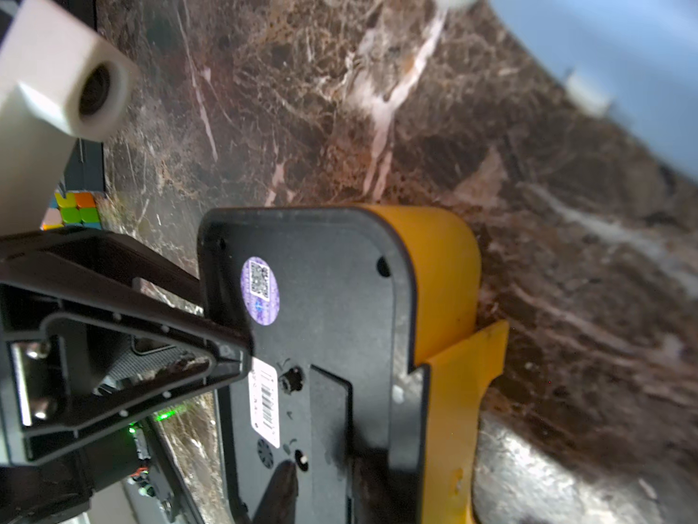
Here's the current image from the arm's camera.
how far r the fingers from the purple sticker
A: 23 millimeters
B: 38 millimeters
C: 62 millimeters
C: 62 millimeters
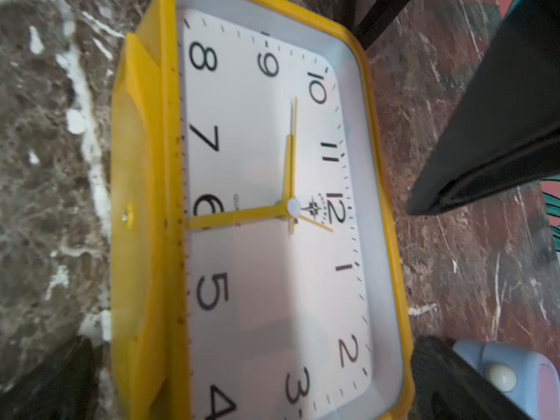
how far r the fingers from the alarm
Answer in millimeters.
6 millimeters.
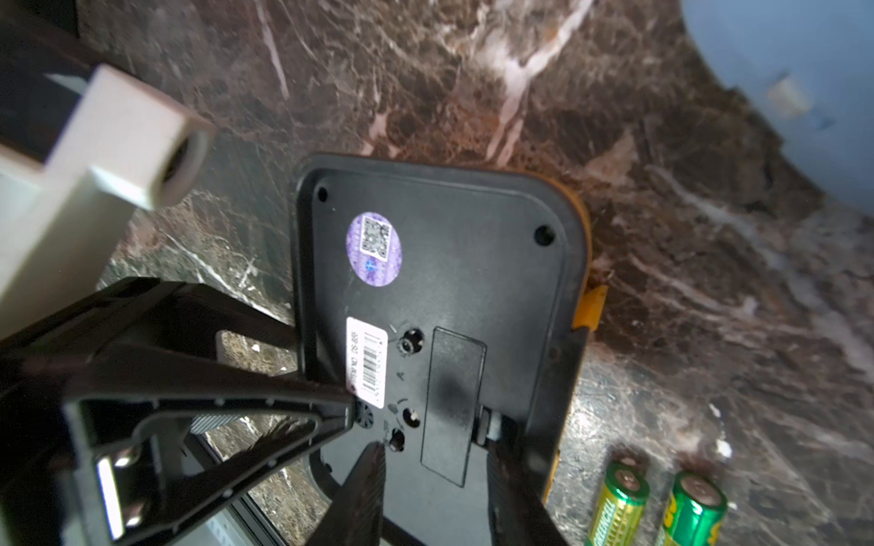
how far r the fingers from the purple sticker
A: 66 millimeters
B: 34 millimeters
A: 66 millimeters
